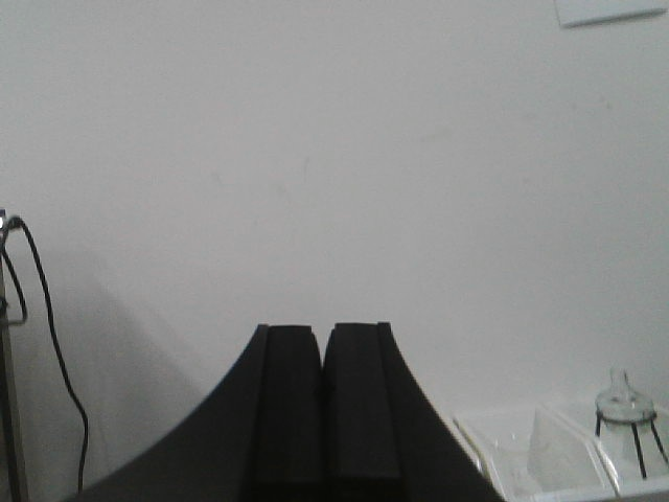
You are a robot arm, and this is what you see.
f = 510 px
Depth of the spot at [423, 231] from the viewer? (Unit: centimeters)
93.3 cm
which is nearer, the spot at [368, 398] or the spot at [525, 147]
the spot at [368, 398]
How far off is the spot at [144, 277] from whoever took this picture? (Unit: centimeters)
92.6 cm
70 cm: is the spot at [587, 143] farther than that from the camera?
yes
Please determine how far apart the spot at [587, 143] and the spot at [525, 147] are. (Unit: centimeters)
11.4 cm
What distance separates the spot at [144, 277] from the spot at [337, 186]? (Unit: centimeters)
38.2 cm
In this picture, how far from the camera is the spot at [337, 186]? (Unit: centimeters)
93.9 cm
